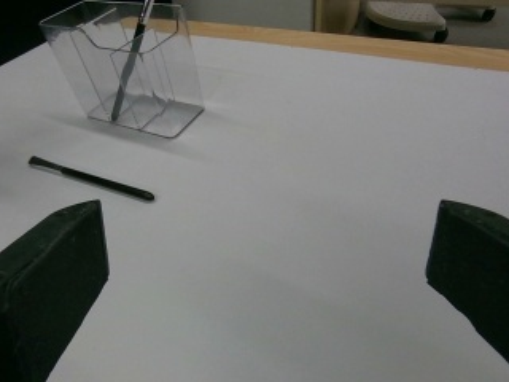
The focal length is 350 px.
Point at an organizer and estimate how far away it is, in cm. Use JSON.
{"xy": [164, 67], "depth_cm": 29.1}
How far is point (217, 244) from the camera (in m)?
0.24
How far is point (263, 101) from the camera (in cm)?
35.5
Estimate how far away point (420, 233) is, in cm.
22.2
